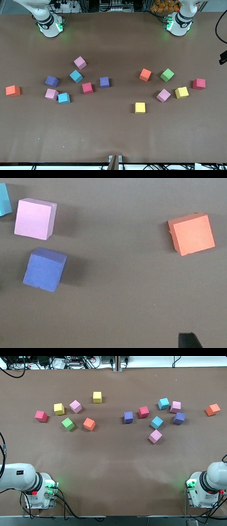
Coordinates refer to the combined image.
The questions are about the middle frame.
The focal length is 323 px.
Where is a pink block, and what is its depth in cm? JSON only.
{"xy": [35, 219], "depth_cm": 56.8}
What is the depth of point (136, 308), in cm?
64.4
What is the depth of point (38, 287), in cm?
59.2
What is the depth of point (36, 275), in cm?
58.5
